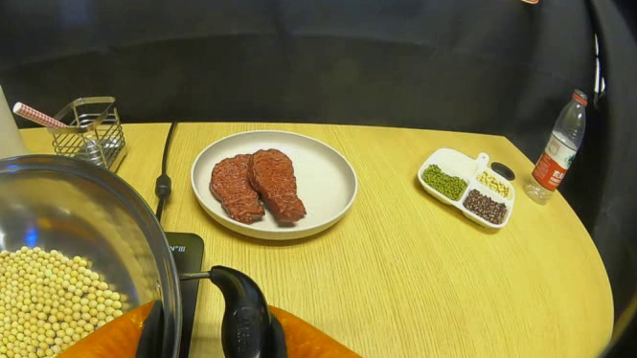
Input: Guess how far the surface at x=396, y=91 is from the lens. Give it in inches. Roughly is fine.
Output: 23 inches
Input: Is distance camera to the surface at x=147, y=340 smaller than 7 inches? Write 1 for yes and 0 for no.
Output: 1
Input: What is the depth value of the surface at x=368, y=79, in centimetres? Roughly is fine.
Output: 55 centimetres
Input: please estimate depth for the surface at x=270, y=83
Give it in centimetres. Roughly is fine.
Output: 52 centimetres
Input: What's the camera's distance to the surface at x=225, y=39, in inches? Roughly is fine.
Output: 18 inches
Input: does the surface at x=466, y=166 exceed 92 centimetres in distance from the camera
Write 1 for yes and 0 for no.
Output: 0
